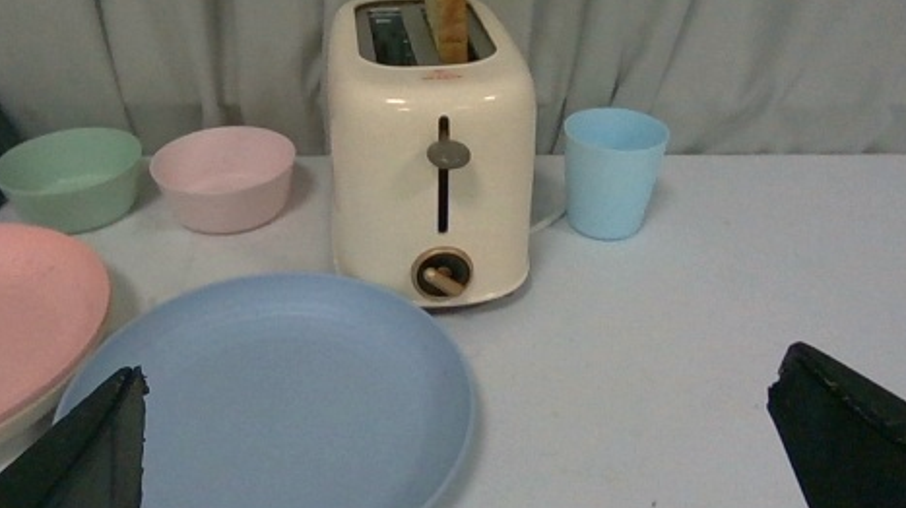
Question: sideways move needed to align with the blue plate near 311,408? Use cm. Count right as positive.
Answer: -4.1

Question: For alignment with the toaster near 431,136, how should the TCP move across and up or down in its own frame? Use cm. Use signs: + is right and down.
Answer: (+2.8, +12.3)

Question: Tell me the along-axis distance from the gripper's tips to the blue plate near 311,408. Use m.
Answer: 0.246

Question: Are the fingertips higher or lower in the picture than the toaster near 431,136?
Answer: lower

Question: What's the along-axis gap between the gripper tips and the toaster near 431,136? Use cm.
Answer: 33.0

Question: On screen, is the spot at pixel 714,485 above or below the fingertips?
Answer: below

